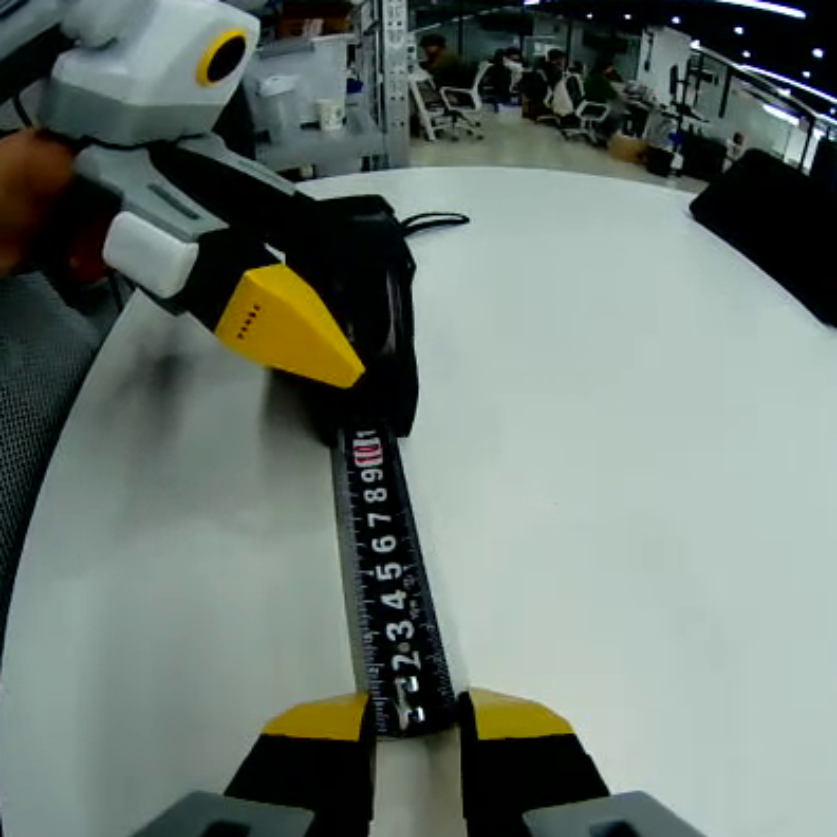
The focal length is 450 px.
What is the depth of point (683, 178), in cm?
289.7
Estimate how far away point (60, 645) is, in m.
0.132
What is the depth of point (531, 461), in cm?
17.7
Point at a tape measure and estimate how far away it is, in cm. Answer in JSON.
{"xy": [394, 624], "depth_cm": 12.6}
